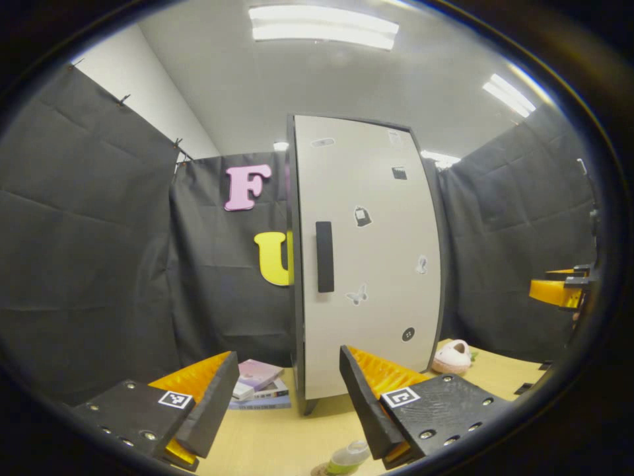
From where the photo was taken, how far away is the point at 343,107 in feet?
7.032

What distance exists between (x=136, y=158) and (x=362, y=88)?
2331mm

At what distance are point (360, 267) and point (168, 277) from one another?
1.020 m

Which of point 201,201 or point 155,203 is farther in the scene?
point 201,201

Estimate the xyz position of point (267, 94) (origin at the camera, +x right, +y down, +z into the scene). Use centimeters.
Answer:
(-49.7, -191.8, 188.0)

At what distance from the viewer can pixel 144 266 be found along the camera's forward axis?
77.5 cm

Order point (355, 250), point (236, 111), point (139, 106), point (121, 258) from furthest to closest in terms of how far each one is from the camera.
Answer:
point (236, 111)
point (139, 106)
point (121, 258)
point (355, 250)

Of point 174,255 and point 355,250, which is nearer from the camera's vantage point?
point 355,250

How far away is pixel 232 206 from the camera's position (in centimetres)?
118.4

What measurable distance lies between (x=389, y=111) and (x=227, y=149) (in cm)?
249.3

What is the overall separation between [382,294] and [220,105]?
2814mm

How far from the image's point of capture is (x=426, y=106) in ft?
5.815

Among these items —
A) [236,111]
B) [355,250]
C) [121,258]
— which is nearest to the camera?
[355,250]

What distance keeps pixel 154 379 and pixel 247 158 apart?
64.08 inches

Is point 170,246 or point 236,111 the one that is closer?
point 170,246

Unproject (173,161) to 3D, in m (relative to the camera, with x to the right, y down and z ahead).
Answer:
(-0.965, -0.612, 1.117)

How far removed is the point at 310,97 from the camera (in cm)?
198.7

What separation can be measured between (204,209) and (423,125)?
109.00 inches

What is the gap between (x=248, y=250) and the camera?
1.073m

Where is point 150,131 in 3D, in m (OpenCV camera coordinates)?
(-0.976, -0.758, 0.829)

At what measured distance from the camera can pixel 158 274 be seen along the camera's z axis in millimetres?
862

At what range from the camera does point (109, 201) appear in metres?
0.568

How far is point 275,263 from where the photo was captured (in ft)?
3.489
